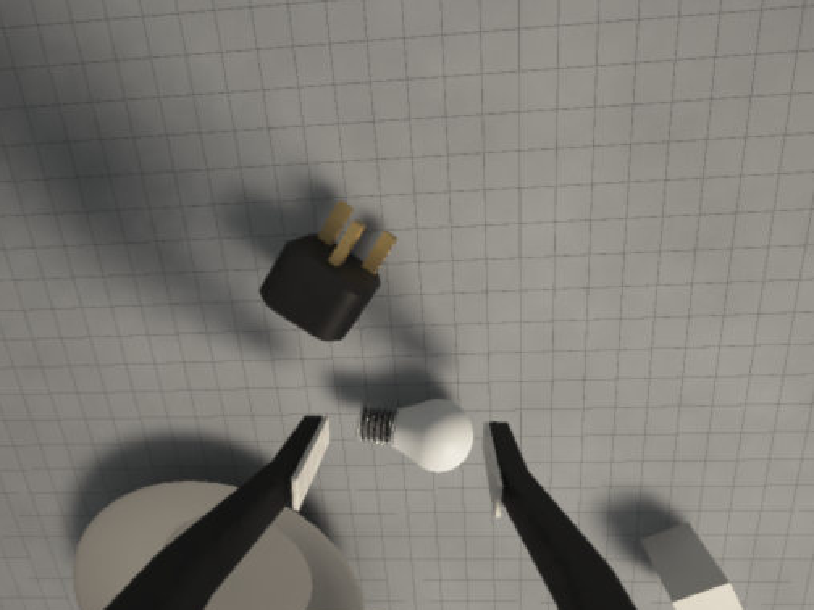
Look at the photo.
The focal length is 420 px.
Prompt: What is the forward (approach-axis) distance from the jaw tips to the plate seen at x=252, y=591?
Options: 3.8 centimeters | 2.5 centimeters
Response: 3.8 centimeters

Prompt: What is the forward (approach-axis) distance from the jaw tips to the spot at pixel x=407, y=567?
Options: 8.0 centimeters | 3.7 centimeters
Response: 3.7 centimeters

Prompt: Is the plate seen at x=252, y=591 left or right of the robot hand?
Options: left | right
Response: left

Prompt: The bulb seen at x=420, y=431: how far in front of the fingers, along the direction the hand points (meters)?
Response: 0.007 meters.

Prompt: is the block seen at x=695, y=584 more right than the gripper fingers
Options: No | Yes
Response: Yes

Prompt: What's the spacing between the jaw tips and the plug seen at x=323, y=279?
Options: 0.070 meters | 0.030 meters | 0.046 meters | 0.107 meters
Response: 0.070 meters

